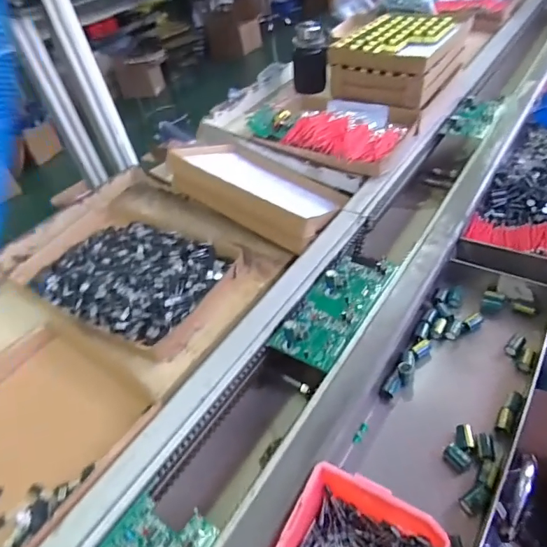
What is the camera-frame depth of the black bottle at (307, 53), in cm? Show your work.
Edges: (309, 20), (309, 94)
True size across the line of sight ≈ 20.4 cm
Size in the image = 94 − 20 = 74 px
Focal length ≈ 430 px
Depth = focal length × true size / size in the image = 430 × 20.4 / 74 = 118.5 cm
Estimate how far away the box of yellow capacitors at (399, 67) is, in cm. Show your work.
Edges: (327, 59), (461, 60)
True size across the line of sight ≈ 32.8 cm
Size in the image = √((461 − 327)² + (60 − 59)²) = 134 px
Depth = focal length × true size / size in the image = 430 × 32.8 / 134 = 105.3 cm
